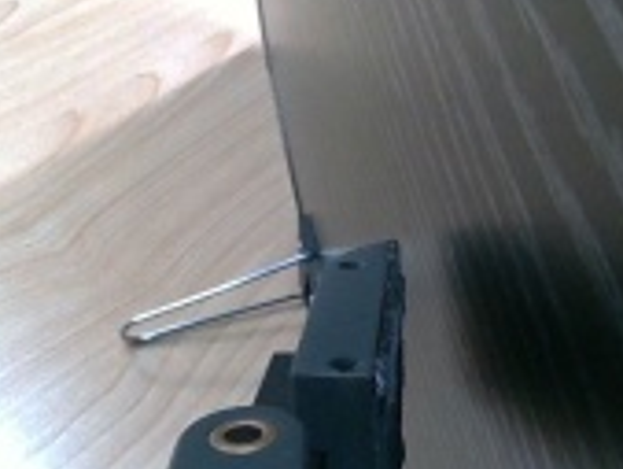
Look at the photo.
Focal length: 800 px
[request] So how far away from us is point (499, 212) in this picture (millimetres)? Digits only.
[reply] 90
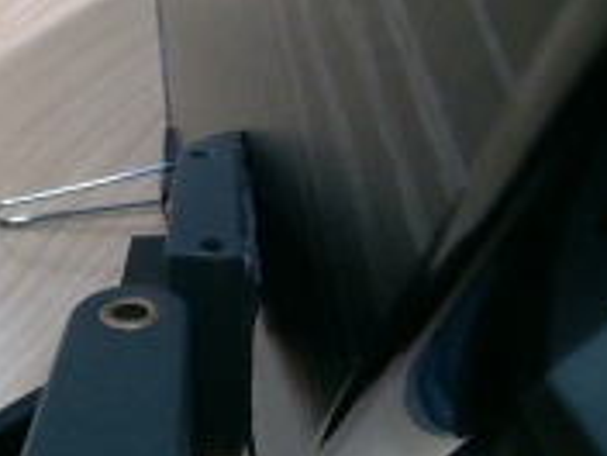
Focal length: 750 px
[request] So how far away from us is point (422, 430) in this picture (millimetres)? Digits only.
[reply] 77
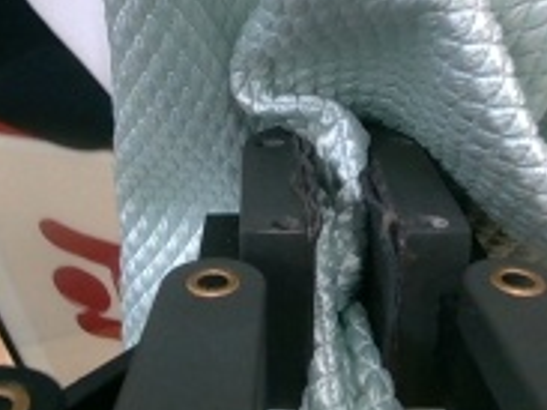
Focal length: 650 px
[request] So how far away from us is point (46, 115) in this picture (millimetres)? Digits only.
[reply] 129
